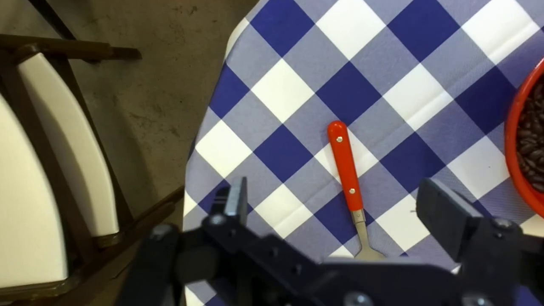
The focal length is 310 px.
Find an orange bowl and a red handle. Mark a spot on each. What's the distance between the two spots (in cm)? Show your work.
Orange bowl: at (520, 181), depth ≈ 22.1 cm
Red handle: at (338, 138), depth ≈ 27.5 cm
Difference across the image ≈ 12.1 cm
Depth difference = 27.5 − 22.1 = 5.4 cm
Total distance = √(difference across the image² + depth difference²) = √(12.1² + 5.4²) = 13.3 cm
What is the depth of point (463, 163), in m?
0.277
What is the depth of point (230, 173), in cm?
30.9
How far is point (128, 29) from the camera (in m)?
1.007
